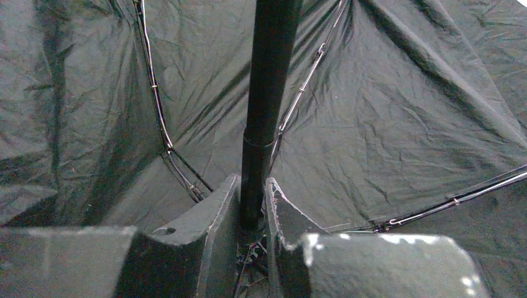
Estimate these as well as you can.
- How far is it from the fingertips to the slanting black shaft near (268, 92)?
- 7.8 cm
